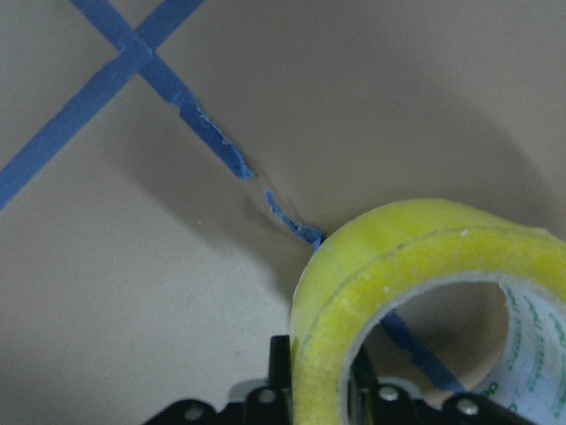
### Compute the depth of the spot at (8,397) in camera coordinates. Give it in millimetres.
I'd say 183 millimetres.

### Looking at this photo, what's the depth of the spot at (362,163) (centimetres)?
Approximately 17.0 centimetres.

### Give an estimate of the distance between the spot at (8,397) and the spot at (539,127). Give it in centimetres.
The distance is about 26.2 centimetres.

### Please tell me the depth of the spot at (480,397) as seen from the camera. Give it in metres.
0.107 metres, roughly.

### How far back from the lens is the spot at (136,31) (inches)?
I'd say 5.9 inches.

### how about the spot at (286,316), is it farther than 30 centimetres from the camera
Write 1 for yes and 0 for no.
0

